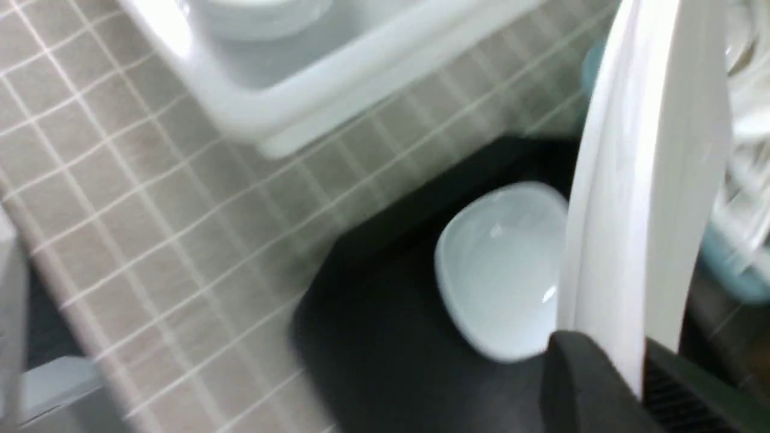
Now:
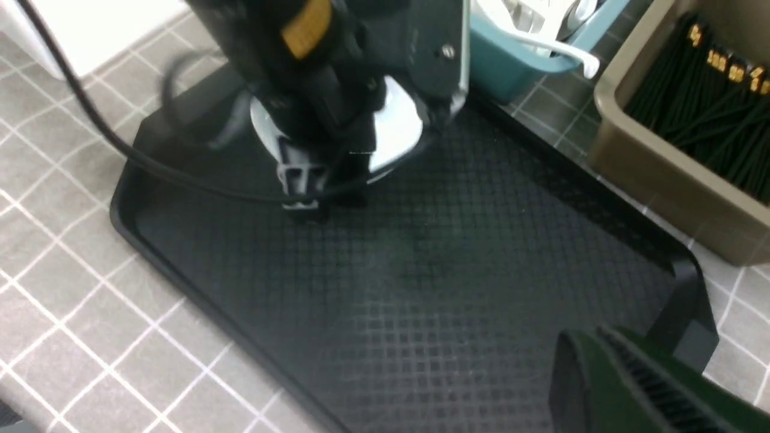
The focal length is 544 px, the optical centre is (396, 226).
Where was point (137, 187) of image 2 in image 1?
[317, 302]
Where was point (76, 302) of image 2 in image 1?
[246, 407]
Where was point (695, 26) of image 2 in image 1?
out of view
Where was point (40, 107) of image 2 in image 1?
[239, 189]
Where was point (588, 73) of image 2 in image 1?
out of view
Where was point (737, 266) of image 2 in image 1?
out of view
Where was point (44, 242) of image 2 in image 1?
[226, 337]
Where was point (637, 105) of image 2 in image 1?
out of view
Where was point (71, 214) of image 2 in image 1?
[254, 314]
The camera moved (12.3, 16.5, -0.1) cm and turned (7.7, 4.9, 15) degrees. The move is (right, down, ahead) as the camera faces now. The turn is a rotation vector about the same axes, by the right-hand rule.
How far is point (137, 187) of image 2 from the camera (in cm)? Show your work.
In image 1: (317, 302)
Lens distortion: small
With the camera's turn undone = (317, 302) rotated by (-7.7, -4.9, -15) degrees = (299, 405)
Shift in y = 405 - 187 = 218 px
Pixels from centre = 405 - 226 = 179 px
Depth = (focal length * move down - pixels from centre * move ahead) / shift = (544 * 16.5 - 179 * (-0.1)) / 218 = (8976 - (-17.9)) / 218 = 8993.9 / 218 = 41.3 cm
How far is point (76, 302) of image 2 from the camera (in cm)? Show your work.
In image 1: (246, 407)
Lens distortion: small
With the camera's turn undone = (246, 407) rotated by (-7.7, -4.9, -15) degrees = (251, 540)
Shift in y = 540 - 302 = 238 px
Pixels from centre = 540 - 226 = 314 px
Depth = (focal length * move down - pixels from centre * move ahead) / shift = (544 * 16.5 - 314 * (-0.1)) / 238 = (8976 - (-31.4)) / 238 = 9007.4 / 238 = 37.8 cm
